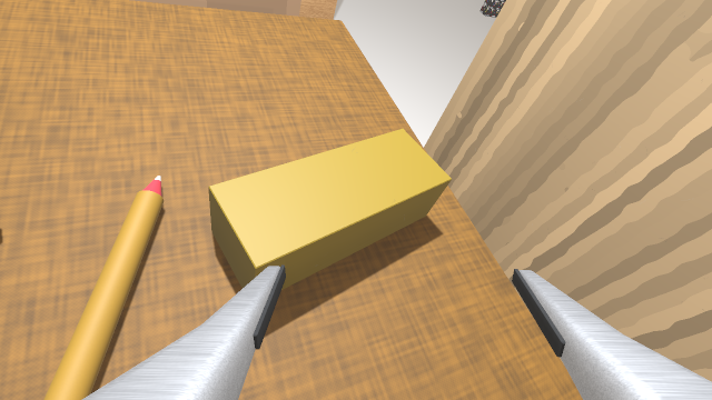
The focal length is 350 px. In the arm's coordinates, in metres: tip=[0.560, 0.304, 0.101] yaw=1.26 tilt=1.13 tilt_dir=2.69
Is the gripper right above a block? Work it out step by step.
Block: at (323, 206)
Where the gripper would land, going straight down: (331, 359)
Gap right in the image ~ -0.021 m
Gap up in the image ~ 0.068 m
Image right, in the arm's axes = (cos(yaw), sin(yaw)) = (cos(1.26), sin(1.26)) = (0.306, 0.952)
Image up, in the arm's axes = (-sin(yaw), cos(yaw)) = (-0.952, 0.306)
Move = gap right * image right + gap up * image up = -0.021 * (0.306, 0.952) + 0.068 * (-0.952, 0.306) = (-0.071, 0.001) m
Goal = tip + move = (0.560, 0.304) + (-0.071, 0.001) = (0.489, 0.305) m
Distance to move = sqrt((-0.071)**2 + 0.001**2) = 0.071 m
Lined up (within 0.02 m)? 0.071 >= 0.02, so no
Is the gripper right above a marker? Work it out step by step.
Marker: at (107, 300)
Where the gripper would land, going straight down: (331, 359)
Gap right in the image ~ -0.114 m
Gap up in the image ~ 0.011 m
Image right, in the arm's axes = (cos(yaw), sin(yaw)) = (cos(1.26), sin(1.26)) = (0.306, 0.952)
Image up, in the arm's axes = (-sin(yaw), cos(yaw)) = (-0.952, 0.306)
Move = gap right * image right + gap up * image up = -0.114 * (0.306, 0.952) + 0.011 * (-0.952, 0.306) = (-0.045, -0.105) m
Goal = tip + move = (0.560, 0.304) + (-0.045, -0.105) = (0.515, 0.199) m
Distance to move = sqrt((-0.045)**2 + (-0.105)**2) = 0.114 m
Lined up (within 0.02 m)? 0.114 >= 0.02, so no
